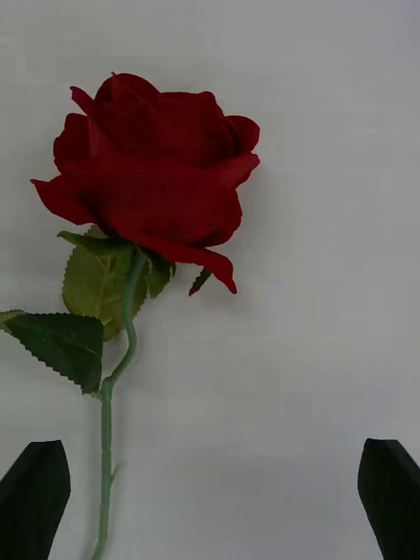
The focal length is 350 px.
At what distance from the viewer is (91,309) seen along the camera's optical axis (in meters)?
0.178

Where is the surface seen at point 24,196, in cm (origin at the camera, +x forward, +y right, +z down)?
(17.0, -9.0, -4.2)

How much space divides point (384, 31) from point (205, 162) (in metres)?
0.136

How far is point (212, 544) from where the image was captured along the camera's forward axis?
21.9 cm

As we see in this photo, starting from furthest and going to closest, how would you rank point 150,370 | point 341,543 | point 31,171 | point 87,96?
point 341,543, point 150,370, point 31,171, point 87,96

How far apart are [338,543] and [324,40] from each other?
0.304 m

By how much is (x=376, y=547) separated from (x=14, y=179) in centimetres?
32.0

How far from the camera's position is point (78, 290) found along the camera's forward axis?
0.178 meters

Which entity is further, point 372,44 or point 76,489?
point 76,489

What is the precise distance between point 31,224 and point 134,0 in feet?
0.383

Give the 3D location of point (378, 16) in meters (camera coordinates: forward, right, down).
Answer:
(0.170, 0.086, -0.132)

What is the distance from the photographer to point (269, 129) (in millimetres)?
175

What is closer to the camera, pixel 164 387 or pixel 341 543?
pixel 164 387

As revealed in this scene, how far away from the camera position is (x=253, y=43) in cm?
16.7

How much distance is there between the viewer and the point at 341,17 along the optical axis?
0.552 feet

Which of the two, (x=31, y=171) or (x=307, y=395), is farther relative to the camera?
(x=307, y=395)

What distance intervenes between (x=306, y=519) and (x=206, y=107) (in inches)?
9.79

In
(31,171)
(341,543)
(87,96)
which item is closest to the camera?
(87,96)

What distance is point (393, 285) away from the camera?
0.197 meters

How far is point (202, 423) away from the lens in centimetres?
20.2

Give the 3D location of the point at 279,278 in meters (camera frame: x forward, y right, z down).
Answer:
(0.190, 0.041, -0.001)

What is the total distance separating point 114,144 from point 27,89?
0.295 feet

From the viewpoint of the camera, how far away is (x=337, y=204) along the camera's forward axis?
18.5 centimetres
